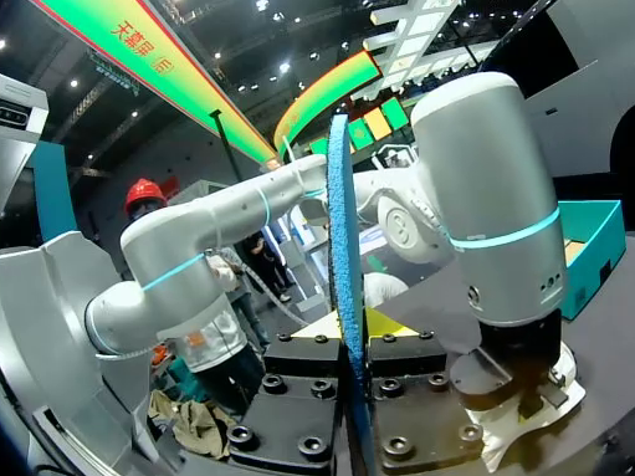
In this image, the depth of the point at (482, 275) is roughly 160 millimeters.
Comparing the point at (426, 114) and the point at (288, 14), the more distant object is the point at (288, 14).
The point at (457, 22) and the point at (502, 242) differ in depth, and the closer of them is the point at (502, 242).
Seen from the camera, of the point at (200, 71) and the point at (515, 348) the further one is the point at (200, 71).
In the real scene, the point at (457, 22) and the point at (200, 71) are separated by 7122 millimeters, point to point.
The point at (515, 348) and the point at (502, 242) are 106 millimeters apart.
